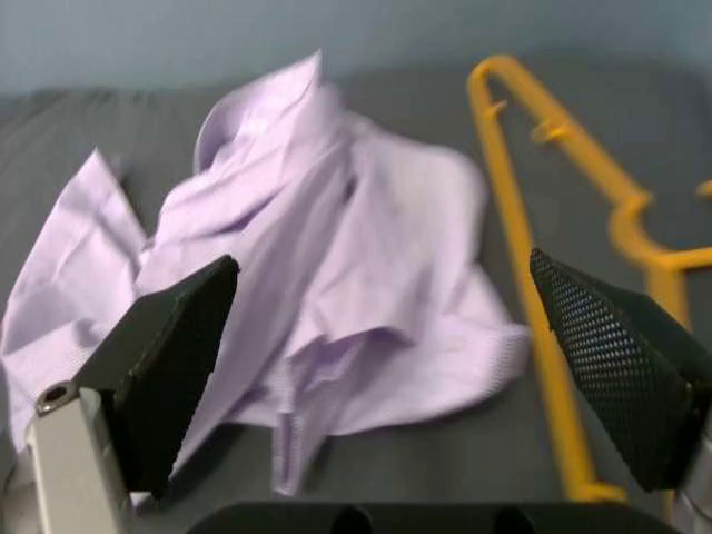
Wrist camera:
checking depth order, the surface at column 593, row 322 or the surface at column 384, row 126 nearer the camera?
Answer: surface at column 593, row 322
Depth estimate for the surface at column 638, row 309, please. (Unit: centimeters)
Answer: 8.7
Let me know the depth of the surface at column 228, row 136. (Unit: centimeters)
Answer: 39.5
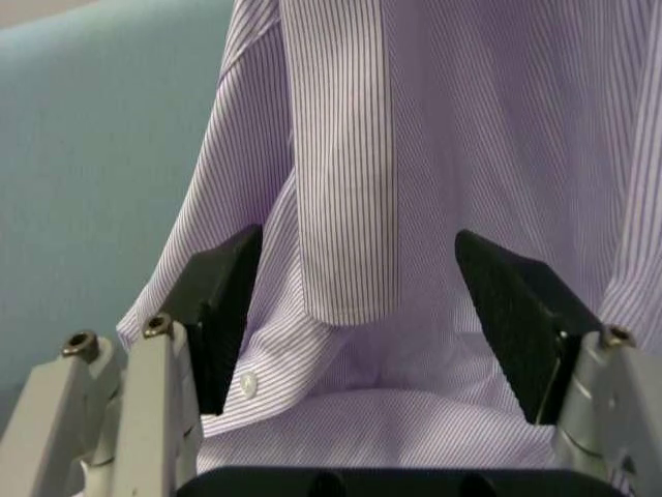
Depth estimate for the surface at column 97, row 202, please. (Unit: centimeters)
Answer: 50.5
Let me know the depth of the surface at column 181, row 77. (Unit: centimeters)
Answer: 48.2
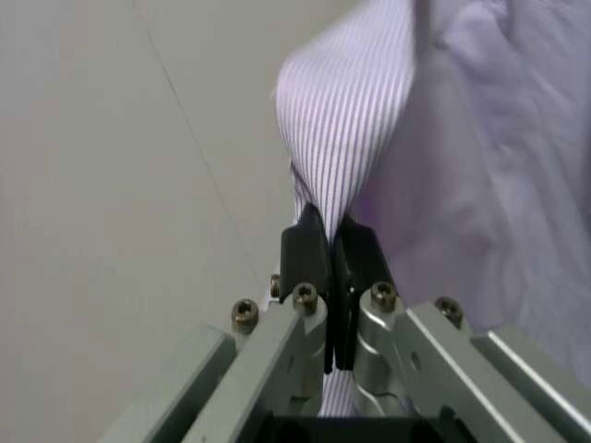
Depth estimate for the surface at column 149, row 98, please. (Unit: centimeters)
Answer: 44.2
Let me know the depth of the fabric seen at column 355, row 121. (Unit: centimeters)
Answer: 11.5
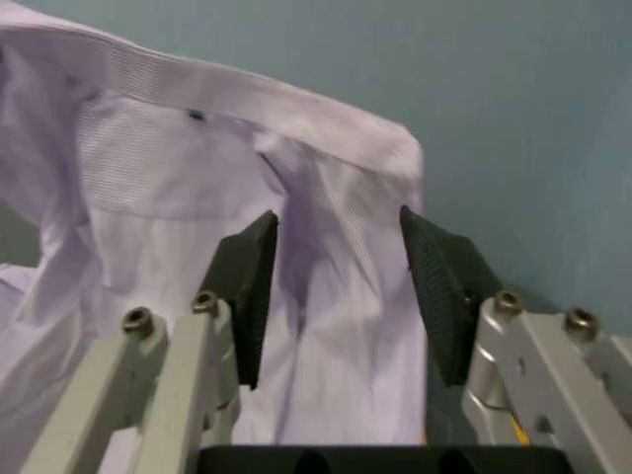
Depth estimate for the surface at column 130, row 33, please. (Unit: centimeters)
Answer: 52.2
